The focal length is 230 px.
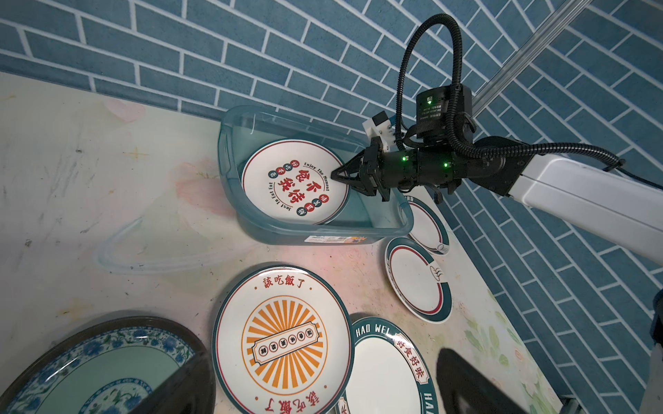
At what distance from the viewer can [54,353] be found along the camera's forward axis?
7.88 inches

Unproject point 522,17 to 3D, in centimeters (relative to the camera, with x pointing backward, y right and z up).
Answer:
(-55.8, 47.8, 46.0)

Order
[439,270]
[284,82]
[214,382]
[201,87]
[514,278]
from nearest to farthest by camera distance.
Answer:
1. [214,382]
2. [201,87]
3. [284,82]
4. [439,270]
5. [514,278]

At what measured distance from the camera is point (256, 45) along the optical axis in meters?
0.417

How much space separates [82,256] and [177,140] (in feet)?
0.720

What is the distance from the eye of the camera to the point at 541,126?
2.001ft

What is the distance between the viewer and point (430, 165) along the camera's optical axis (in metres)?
0.327

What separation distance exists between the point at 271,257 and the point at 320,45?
0.392 meters

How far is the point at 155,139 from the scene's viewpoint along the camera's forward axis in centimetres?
37.9

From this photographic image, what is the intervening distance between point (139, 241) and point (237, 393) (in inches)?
8.14

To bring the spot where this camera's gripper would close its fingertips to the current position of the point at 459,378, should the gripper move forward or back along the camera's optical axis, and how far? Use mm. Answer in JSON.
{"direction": "back", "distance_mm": 20}

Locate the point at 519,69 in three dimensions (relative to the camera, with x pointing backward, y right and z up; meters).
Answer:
(-0.644, 0.542, 0.396)

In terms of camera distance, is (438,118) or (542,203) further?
(438,118)

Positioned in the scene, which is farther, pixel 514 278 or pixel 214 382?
pixel 514 278

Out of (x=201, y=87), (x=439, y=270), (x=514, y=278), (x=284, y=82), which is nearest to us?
(x=201, y=87)

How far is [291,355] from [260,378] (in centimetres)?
4.5

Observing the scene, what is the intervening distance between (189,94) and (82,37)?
0.473 feet

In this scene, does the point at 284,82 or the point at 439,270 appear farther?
the point at 439,270

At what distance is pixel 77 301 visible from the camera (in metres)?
0.234

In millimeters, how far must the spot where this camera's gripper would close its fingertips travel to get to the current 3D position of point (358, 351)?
297

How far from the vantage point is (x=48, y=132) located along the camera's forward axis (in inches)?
12.06

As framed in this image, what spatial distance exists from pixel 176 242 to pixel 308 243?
19.1cm

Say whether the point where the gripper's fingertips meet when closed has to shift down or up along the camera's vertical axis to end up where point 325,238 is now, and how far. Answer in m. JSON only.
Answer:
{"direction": "up", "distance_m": 0.024}

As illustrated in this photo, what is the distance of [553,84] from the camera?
0.592m

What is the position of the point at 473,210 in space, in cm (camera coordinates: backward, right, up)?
(-74.5, 48.2, 3.4)

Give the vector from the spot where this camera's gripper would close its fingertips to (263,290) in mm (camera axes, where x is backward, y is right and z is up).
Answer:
(-233, -86, -40)

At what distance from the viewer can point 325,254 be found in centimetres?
42.4
